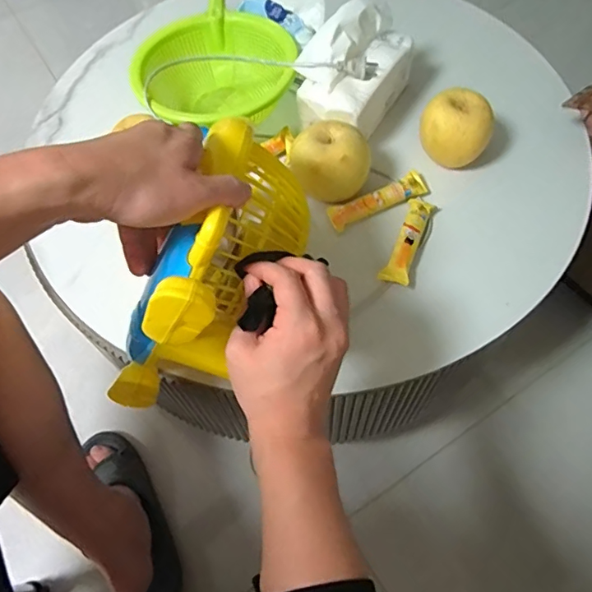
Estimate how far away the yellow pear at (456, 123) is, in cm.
66.2
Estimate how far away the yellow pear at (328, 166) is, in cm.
63.4
